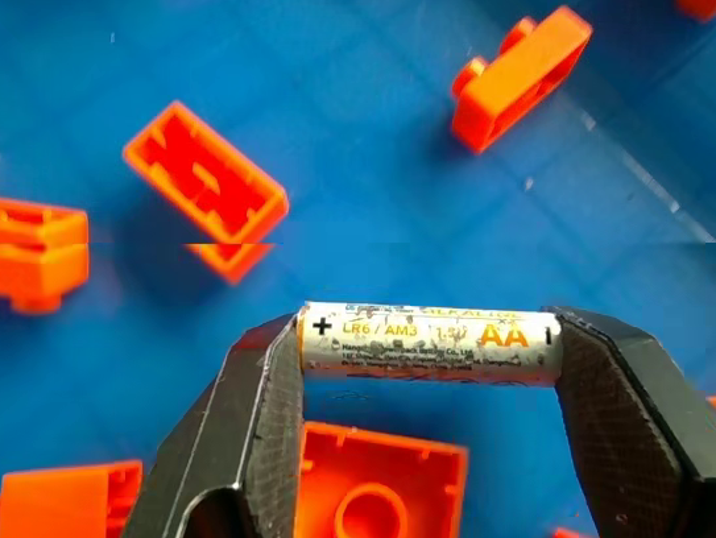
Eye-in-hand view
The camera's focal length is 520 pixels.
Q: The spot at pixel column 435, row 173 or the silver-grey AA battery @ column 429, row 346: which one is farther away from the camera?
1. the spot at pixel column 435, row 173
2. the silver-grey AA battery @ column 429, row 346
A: 1.
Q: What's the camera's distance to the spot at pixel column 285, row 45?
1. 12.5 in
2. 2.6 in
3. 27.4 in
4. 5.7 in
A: 4.
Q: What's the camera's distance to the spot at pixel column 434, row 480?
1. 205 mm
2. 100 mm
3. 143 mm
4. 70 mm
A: 2.
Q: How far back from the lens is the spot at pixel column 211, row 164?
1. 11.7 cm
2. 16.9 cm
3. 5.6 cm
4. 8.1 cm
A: 1.
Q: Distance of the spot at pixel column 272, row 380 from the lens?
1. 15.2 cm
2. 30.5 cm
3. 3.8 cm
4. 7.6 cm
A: 4.
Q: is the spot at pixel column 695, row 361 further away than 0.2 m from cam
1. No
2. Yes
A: 1.
